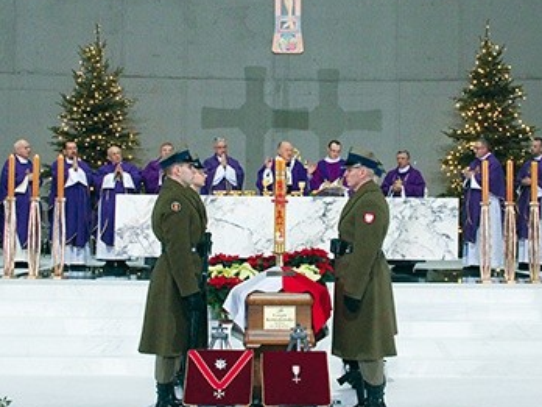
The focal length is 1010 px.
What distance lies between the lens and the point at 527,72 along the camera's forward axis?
17.9 m

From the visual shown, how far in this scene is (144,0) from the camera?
18235 millimetres

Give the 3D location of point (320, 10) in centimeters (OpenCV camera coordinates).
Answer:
(89, -352, 1835)

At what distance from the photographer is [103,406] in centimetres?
767

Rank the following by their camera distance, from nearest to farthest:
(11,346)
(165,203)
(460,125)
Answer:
1. (165,203)
2. (11,346)
3. (460,125)

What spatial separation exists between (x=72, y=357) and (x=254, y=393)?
9.05ft

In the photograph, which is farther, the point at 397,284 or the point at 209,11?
the point at 209,11

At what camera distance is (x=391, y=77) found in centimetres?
1817

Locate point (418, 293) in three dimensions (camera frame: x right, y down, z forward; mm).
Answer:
(1498, 921, 10262)

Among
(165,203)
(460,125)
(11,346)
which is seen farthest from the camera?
(460,125)

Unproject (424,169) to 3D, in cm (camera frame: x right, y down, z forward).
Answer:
(274, -61, 1794)

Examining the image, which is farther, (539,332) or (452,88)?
(452,88)

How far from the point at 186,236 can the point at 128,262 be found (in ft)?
29.1

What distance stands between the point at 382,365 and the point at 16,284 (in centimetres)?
490

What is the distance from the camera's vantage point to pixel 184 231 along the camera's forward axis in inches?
275

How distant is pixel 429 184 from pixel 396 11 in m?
3.20

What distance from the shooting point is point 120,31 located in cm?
1818

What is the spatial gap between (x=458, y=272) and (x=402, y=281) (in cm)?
142

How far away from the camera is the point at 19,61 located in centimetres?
1797

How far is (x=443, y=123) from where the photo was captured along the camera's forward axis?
17985 mm

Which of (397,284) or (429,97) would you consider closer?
(397,284)

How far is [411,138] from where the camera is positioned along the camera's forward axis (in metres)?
18.0

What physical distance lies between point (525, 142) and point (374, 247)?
32.5ft
